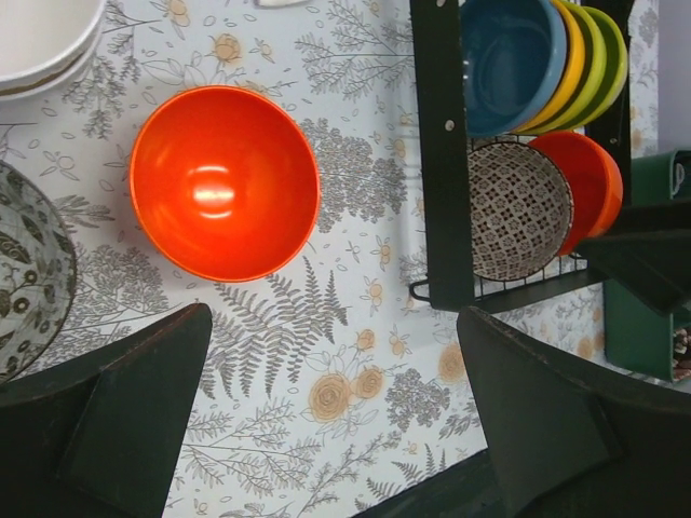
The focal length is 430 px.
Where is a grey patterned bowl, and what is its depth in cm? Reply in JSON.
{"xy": [522, 200], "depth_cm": 35.3}
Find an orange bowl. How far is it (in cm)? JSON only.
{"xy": [224, 173], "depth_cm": 26.8}
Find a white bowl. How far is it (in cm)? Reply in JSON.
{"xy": [46, 32], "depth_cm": 18.7}
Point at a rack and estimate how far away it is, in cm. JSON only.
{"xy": [455, 288], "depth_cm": 34.7}
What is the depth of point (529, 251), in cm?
34.9
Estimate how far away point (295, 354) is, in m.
0.332
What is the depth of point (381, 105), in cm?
36.8
